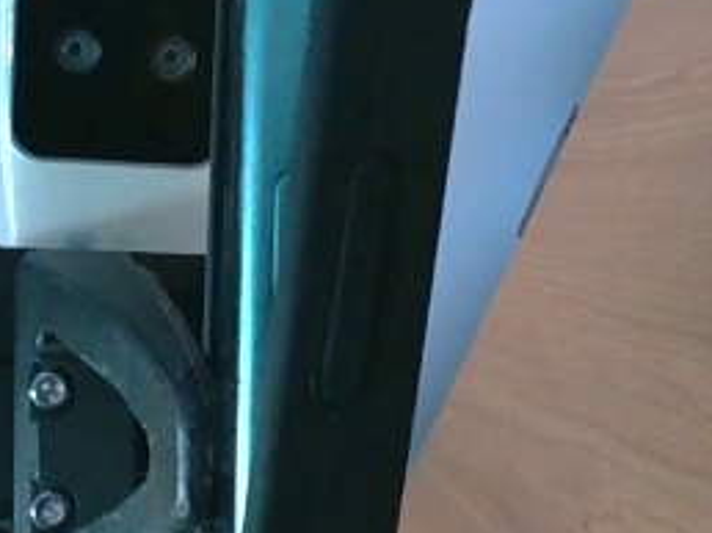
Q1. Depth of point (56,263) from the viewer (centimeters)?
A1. 18.5 centimeters.

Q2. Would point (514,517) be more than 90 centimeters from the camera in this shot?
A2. Nope.

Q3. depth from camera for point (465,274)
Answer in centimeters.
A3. 69.8 centimeters.

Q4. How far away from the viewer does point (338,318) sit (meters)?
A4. 0.072 meters.

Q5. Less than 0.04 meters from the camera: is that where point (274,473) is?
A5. Nope.

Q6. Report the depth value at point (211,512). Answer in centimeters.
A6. 13.4 centimeters.

